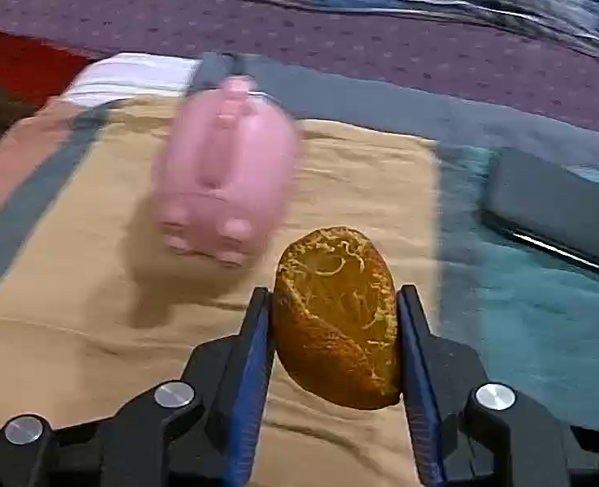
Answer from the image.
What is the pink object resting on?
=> The pink object is resting on the tan part of a multicoloured cloth.
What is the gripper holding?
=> A rounded, orange-brown, peel-like object
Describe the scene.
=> A black two-fingered gripper is over a cloth with tan, grey, teal and white areas. A pink object with a raised ridge on top and small stubs at one end rests on the cloth, and a dark, flat object lies at the right. Purple patterned fabric stretches across the back.
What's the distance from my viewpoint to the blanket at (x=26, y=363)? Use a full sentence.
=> Looking through the camera, the blanket at (x=26, y=363) is about 20 centimetres away.
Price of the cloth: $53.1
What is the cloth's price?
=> $53.1
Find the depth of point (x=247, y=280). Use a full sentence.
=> Relative to the camera, point (x=247, y=280) sits at a depth of 26 centimetres.
